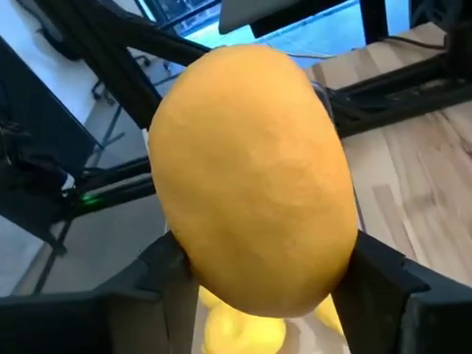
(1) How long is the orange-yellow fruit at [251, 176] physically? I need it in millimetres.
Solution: approximately 73 millimetres
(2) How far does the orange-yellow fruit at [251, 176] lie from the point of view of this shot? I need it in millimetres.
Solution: approximately 74 millimetres
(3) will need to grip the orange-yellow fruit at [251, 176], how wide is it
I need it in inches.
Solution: approximately 1.9 inches
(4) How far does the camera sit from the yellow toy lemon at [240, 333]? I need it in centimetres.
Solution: approximately 23.9 centimetres
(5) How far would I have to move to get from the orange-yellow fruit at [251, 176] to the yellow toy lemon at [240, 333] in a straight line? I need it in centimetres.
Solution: approximately 20.2 centimetres
